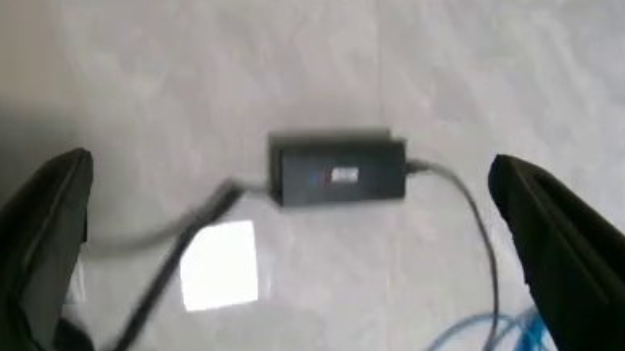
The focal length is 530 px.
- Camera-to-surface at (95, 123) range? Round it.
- Maybe 72 centimeters.
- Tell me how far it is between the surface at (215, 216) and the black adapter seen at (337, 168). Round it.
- Around 20 centimeters.
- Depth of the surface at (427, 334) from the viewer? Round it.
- Roughly 97 centimeters.
